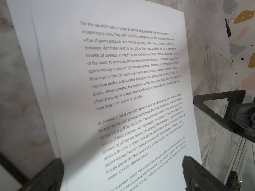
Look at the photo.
<question>Looking at this frame, how far are the fingertips from the text sheet at pixel (120, 73)? Round it.</question>
<answer>approximately 8 cm</answer>
